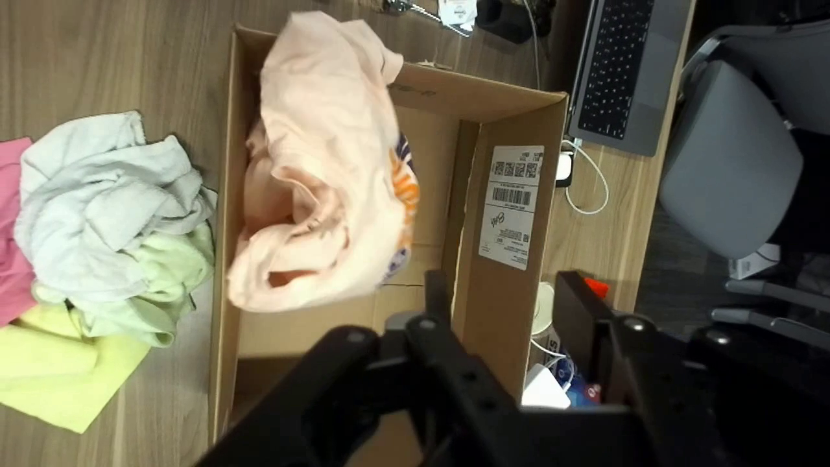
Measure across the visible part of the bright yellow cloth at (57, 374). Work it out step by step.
Actual span ≈ 13.1 cm
Edges: (38, 418), (78, 329)
Apparent span = sqrt((78 - 38)^2 + (418 - 329)^2) = 98 px
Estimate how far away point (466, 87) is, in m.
0.523
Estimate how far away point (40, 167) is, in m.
0.565
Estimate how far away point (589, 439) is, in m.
0.088
